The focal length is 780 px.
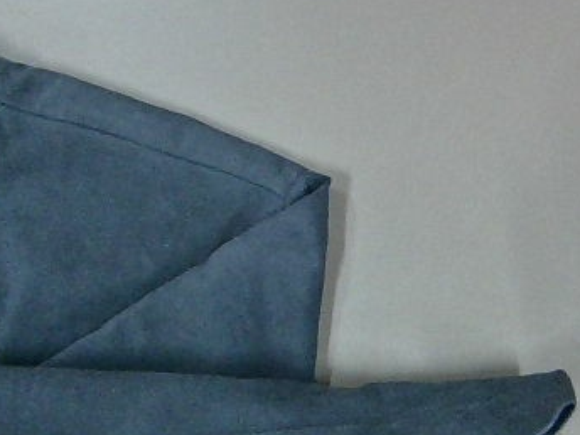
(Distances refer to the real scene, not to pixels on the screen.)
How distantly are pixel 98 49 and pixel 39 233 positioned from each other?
0.08m

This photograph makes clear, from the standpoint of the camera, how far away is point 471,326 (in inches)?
10.61

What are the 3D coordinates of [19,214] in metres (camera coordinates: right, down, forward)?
(-0.099, -0.001, 0.289)

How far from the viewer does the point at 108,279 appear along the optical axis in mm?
286

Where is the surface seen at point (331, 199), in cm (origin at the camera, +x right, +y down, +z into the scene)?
(1.5, -0.7, 29.0)

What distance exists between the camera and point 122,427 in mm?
264

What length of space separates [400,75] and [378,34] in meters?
0.02

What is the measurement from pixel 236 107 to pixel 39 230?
3.45 inches

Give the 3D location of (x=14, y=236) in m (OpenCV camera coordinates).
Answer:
(-0.101, 0.007, 0.287)

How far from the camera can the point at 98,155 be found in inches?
11.78

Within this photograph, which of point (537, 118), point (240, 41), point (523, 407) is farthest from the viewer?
point (240, 41)

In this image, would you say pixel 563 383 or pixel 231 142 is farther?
pixel 231 142

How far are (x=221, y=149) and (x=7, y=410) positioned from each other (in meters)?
0.12

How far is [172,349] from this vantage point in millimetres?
274

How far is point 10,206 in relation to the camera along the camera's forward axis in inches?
11.39

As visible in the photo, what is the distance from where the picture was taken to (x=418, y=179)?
11.24 inches

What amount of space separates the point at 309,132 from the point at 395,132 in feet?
0.11

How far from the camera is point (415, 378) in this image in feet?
0.88

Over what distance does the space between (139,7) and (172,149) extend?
0.218 ft

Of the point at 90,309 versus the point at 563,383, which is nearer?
the point at 563,383

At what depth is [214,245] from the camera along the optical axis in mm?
284

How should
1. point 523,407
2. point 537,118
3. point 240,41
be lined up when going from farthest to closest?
point 240,41 > point 537,118 > point 523,407

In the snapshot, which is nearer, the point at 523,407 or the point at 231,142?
the point at 523,407
